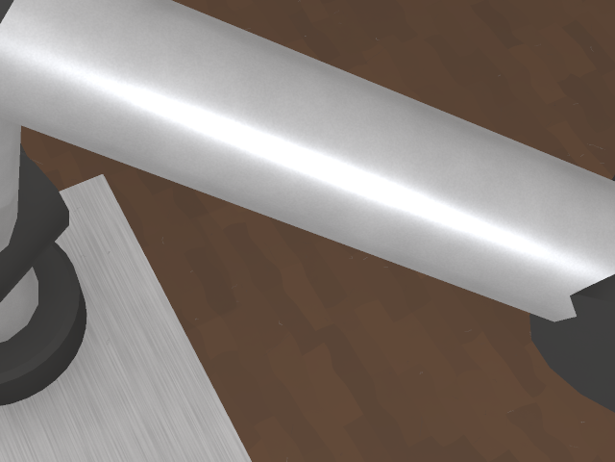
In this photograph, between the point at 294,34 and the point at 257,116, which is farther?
the point at 294,34

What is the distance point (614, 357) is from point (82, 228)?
374 mm

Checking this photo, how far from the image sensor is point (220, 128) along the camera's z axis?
0.401m

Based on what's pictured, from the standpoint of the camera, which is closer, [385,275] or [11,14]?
[11,14]

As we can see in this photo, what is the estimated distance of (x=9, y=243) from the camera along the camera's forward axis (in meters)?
0.574

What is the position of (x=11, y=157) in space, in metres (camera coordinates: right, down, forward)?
(-0.124, -0.031, 0.487)

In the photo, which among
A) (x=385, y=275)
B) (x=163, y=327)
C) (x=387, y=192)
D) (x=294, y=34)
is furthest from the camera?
(x=294, y=34)

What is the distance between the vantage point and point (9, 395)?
2.112 ft

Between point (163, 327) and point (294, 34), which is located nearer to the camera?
point (163, 327)

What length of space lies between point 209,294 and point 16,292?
95.1 centimetres

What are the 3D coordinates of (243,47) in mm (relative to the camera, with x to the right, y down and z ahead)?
(-22, -64, 408)

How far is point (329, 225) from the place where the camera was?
16.77 inches

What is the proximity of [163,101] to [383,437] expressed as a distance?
1117 millimetres

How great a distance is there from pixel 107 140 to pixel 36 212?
0.631 ft

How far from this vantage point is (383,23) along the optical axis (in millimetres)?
1826

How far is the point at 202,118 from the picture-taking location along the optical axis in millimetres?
399

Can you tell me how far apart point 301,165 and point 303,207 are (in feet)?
0.060

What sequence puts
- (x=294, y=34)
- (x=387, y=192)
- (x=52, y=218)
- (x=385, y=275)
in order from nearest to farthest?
(x=387, y=192), (x=52, y=218), (x=385, y=275), (x=294, y=34)

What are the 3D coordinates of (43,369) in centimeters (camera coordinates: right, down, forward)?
(-14.6, 7.6, 64.3)

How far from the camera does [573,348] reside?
0.470 meters

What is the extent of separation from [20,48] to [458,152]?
159 mm

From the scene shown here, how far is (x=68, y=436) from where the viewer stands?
647mm

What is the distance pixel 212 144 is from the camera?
1.321 feet
